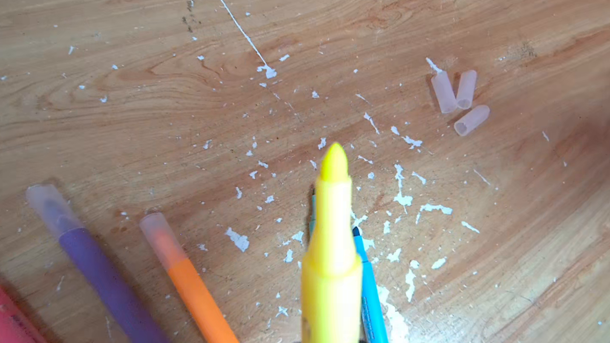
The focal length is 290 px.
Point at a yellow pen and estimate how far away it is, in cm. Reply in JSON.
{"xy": [331, 263], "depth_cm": 5.9}
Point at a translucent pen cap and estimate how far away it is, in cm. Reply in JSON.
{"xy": [44, 198], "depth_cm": 18.1}
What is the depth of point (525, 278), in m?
0.257
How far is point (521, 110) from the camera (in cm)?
31.3
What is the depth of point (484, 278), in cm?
24.8
